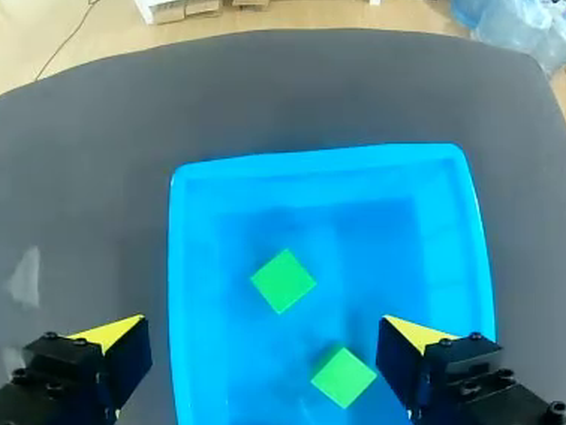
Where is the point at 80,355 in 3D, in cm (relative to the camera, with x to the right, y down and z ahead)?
(-5.1, 3.6, 6.2)

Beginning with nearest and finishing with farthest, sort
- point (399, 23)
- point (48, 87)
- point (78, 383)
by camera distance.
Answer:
point (78, 383) → point (48, 87) → point (399, 23)

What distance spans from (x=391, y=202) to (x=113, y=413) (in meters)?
0.211

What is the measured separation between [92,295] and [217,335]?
0.120 metres

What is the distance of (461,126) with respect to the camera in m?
0.243

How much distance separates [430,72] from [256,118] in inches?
6.83

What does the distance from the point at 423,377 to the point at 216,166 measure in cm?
13.7

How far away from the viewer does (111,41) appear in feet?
4.126

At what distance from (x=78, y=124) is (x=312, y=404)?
0.337 metres

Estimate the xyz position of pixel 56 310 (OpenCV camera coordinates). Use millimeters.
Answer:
(-205, 89, 223)

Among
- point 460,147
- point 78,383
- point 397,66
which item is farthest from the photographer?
point 397,66

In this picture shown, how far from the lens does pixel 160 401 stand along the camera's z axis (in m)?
0.199

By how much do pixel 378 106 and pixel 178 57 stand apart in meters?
0.201

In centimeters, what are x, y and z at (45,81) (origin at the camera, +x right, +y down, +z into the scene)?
(-30.9, -17.2, 30.2)

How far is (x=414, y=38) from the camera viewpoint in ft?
0.890

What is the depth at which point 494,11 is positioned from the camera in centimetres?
87.9

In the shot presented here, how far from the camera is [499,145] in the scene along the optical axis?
236 millimetres

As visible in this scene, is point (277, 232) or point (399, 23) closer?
point (277, 232)

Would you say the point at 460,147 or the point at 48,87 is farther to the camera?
the point at 48,87

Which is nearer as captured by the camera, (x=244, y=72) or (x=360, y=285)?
(x=360, y=285)

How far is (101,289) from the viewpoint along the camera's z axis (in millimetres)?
226

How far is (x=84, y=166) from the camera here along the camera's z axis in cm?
25.9

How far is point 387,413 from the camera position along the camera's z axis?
7.33 inches
